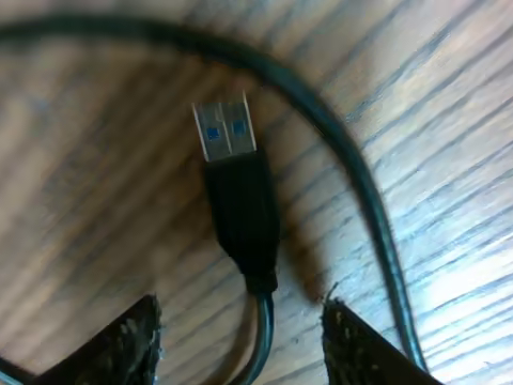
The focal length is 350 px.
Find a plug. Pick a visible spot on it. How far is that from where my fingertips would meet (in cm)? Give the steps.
Where the fingertips would meet: at (243, 316), depth: about 9.5 cm
Plug: at (239, 186), depth: about 8.4 cm
Ahead = object depth - fingertip depth = 8.4 - 9.5 = -1.1 cm
Right of the fingertips: about -0.1 cm
Down from the fingertips: about -3.5 cm
Distance = sqrt(ahead^2 + right^2 + down^2) = sqrt((-1.1)^2 + (-0.1)^2 + (-3.5)^2) = 3.7 cm
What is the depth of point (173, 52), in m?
0.079
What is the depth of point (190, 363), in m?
0.115
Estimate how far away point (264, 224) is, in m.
0.088
